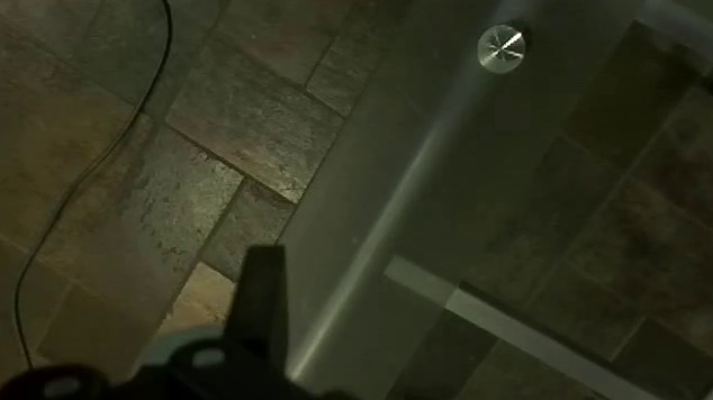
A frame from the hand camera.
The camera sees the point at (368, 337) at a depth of 19.3 inches.
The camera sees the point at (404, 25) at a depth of 16.8 inches.
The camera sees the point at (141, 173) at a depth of 51.1 inches.
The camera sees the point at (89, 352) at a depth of 55.5 inches.
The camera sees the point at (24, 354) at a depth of 56.1 inches.
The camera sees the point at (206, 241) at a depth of 52.0 inches.
